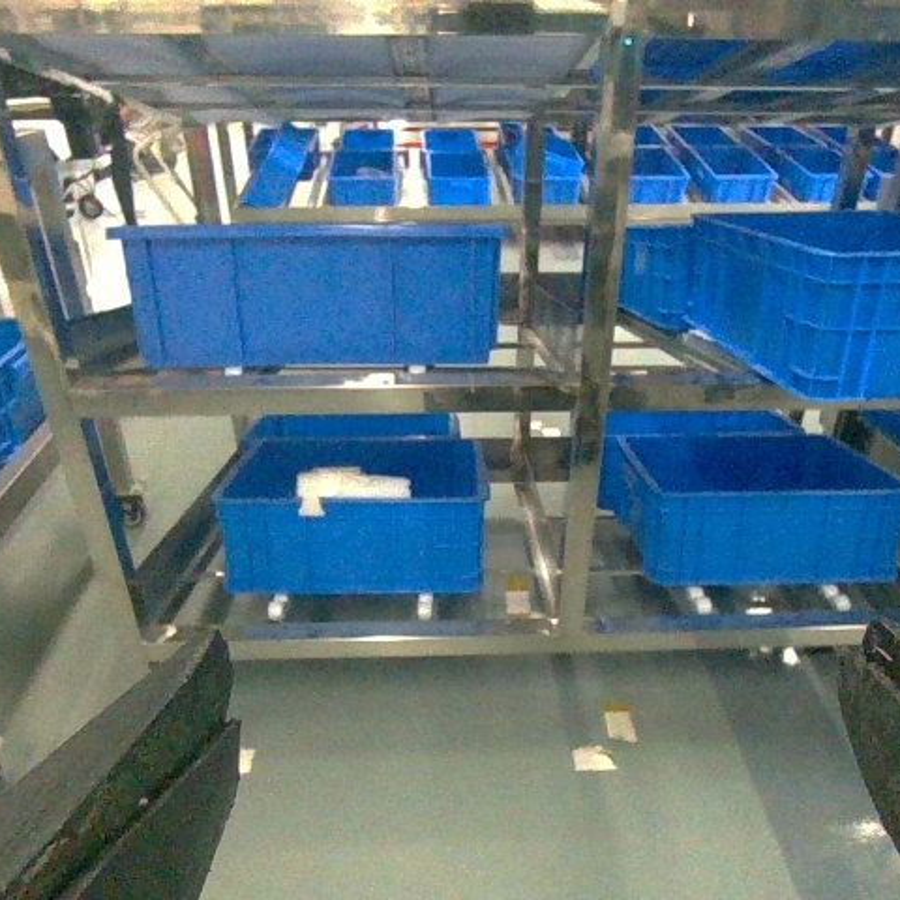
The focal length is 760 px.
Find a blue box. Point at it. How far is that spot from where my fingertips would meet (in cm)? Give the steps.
Where the fingertips would meet: pixel (547, 640), depth ≈ 10.0 cm
Blue box: pixel (295, 295), depth ≈ 92.5 cm
Forward = object depth − fingertip depth = 92.5 − 10.0 = 82.5 cm
Right of the fingertips ≈ -23.6 cm
Down from the fingertips ≈ -23.6 cm
Straight-line distance = √(forward² + right² + down²) = √(82.5² + (-23.6)² + (-23.6)²) = 89.0 cm
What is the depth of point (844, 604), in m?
1.217
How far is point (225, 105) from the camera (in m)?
1.224
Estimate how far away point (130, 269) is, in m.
0.913
